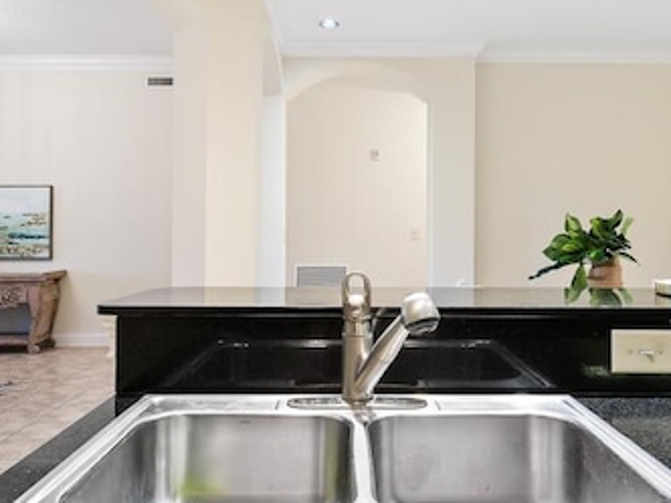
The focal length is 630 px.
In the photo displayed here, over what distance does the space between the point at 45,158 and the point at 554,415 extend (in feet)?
19.6

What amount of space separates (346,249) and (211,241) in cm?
393

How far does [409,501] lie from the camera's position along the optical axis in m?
1.02

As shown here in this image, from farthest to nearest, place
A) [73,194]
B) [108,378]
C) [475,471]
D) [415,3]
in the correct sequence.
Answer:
[73,194]
[108,378]
[415,3]
[475,471]

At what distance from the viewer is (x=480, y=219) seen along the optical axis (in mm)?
5006

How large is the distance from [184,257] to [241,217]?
0.36m

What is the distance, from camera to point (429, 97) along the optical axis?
193 inches

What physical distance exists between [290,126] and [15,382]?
3.75 metres

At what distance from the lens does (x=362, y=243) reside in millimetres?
7117

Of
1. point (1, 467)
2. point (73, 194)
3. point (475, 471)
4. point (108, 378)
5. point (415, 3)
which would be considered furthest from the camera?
point (73, 194)

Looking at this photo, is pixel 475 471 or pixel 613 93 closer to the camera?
pixel 475 471

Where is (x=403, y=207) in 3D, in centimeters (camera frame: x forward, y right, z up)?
(711, 78, 51)

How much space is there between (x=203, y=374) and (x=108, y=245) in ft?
17.3

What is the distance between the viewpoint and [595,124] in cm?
492

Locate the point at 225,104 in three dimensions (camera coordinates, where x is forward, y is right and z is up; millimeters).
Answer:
(3280, -560, 761)

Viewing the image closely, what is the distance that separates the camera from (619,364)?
1078 mm

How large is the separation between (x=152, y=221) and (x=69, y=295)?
1.02 metres

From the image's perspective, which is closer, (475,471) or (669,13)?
(475,471)

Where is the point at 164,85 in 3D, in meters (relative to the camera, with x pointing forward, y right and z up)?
(5.91, -1.56, 1.53)

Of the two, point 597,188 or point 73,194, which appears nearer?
point 597,188

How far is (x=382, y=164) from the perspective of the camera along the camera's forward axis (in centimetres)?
715

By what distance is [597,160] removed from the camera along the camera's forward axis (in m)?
4.94

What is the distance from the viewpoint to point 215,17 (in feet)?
10.5
